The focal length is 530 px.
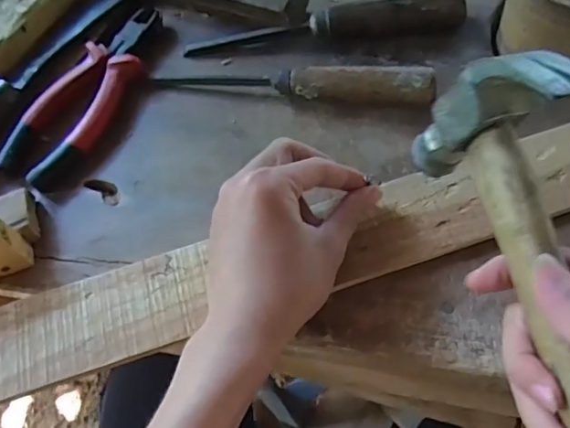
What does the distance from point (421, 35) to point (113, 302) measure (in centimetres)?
31.1

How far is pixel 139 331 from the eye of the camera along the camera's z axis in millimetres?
337

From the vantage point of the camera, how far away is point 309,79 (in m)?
0.403

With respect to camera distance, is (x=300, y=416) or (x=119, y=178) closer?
(x=119, y=178)

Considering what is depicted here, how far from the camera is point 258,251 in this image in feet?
0.954

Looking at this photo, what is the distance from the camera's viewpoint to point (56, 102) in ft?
1.436

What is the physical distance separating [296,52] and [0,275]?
0.917ft

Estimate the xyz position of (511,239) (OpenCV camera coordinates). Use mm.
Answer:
(104, 12, 237)

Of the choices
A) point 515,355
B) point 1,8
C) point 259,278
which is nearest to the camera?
point 515,355

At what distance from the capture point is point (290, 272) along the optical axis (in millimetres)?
289

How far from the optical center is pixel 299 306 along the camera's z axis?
29.3cm

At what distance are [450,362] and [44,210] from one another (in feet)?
1.003

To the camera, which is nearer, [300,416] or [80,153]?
[80,153]

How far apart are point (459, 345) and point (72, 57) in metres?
0.387

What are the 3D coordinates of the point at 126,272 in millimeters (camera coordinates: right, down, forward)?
(-105, 39, 359)

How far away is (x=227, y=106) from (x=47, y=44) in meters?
0.172

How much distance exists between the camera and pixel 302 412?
100.8 cm

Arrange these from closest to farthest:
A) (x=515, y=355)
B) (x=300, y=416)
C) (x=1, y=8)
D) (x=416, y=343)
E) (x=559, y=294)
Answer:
(x=559, y=294)
(x=515, y=355)
(x=416, y=343)
(x=1, y=8)
(x=300, y=416)

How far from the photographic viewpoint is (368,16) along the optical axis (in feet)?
1.391

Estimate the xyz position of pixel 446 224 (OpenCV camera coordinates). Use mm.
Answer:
(106, 7, 343)

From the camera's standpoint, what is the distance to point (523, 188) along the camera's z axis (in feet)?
0.762

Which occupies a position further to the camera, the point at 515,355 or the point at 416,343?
the point at 416,343

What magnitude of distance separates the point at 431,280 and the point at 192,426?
168 millimetres
